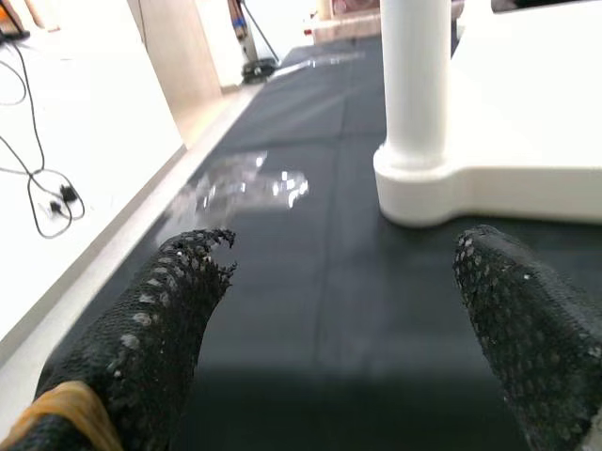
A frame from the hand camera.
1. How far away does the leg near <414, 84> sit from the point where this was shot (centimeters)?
Somewhere near 24.8 cm.
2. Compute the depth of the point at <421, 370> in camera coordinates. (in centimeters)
I'd say 20.5 cm.
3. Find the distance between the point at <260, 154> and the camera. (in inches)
About 18.6 in.
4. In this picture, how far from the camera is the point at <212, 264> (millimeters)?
Looks like 92 mm.
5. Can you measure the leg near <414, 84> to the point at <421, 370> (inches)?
About 6.9 in, straight-line.
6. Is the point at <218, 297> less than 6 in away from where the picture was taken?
yes
